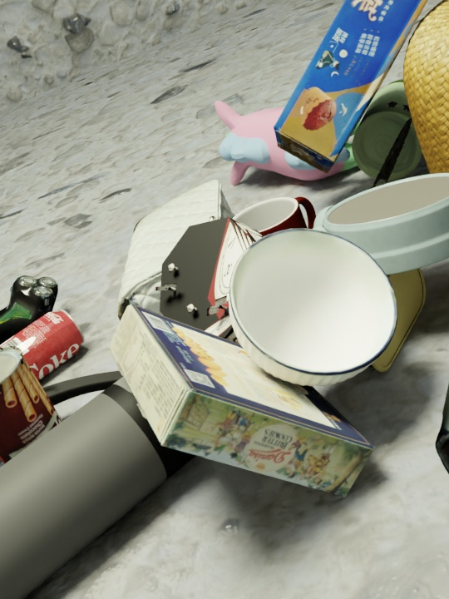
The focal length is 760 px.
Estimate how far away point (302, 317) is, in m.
0.516
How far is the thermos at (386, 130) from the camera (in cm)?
90.6
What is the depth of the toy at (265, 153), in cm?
99.3
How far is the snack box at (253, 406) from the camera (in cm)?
52.3
